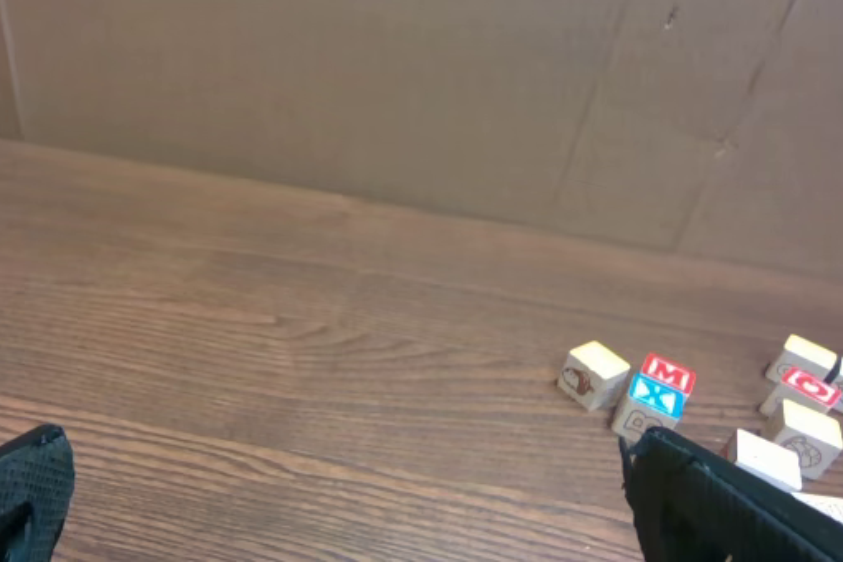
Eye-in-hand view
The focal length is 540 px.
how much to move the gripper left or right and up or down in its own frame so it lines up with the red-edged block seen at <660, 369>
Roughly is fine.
right by 0.21 m, then down by 0.15 m
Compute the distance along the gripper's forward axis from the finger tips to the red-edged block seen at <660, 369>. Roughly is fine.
0.22 m
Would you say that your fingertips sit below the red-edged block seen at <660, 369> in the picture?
yes
